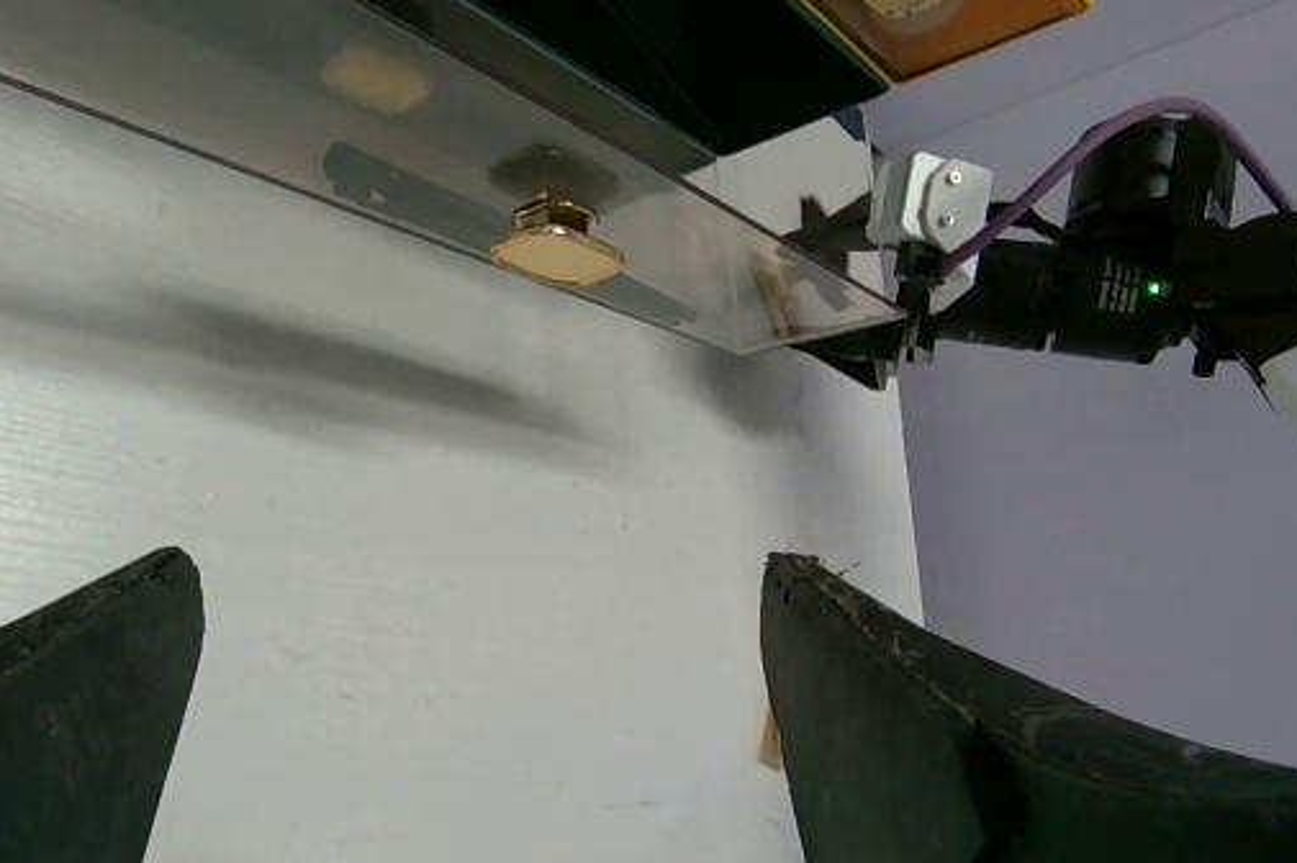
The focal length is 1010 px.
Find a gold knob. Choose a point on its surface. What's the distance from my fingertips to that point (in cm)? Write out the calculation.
Where the fingertips would meet: at (476, 575), depth ~ 14.9 cm
Gold knob: at (550, 247), depth ~ 27.6 cm
Forward = object depth - fingertip depth = 27.6 - 14.9 = 12.7 cm
Right of the fingertips ~ 1.6 cm
Down from the fingertips ~ -7.5 cm
Straight-line distance = sqrt(forward**2 + right**2 + down**2) = sqrt(12.7**2 + 1.6**2 + (-7.5)**2) = 14.8 cm
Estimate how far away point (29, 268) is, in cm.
29.5
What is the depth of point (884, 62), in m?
0.374
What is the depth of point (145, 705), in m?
0.127
